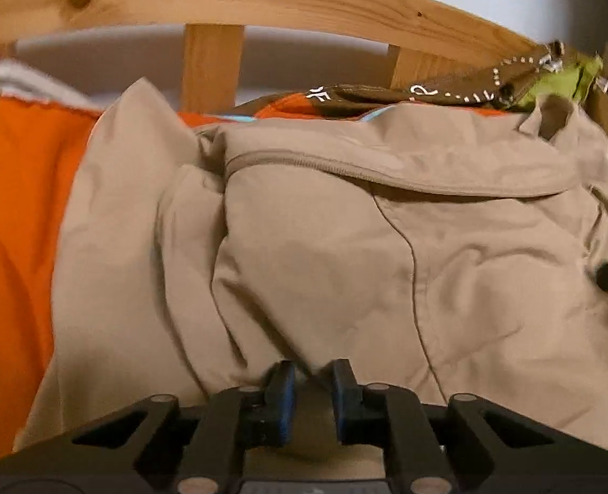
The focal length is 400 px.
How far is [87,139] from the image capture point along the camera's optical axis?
22.5 cm

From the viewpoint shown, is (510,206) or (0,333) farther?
(510,206)

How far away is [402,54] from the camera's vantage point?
0.347 m

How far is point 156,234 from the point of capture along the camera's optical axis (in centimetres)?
16.7

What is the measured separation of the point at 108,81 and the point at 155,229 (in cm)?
19.8

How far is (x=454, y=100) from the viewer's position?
13.58 inches

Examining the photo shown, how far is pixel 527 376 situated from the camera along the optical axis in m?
0.149

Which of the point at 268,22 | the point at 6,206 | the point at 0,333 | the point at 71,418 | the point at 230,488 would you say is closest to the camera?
the point at 230,488

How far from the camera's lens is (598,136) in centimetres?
27.6

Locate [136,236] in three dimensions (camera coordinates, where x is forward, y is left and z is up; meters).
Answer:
(0.166, 0.075, 0.005)

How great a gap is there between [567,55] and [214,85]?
0.394 m

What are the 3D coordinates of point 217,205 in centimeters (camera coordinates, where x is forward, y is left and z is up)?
(17.3, 3.9, 1.9)

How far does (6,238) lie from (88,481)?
175mm

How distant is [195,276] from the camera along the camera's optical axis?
153mm

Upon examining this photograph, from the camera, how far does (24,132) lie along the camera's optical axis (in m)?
0.193

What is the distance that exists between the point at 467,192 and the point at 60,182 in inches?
9.12

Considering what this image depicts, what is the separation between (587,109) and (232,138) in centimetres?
36.3

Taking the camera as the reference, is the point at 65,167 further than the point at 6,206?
Yes

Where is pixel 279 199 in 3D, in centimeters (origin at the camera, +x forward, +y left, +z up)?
(16.5, 1.0, 2.0)

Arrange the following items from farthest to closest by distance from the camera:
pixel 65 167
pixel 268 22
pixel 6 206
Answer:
pixel 268 22 > pixel 65 167 > pixel 6 206

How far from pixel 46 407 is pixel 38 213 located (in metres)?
0.116

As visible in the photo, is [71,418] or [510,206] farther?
[510,206]

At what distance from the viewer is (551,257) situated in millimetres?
195
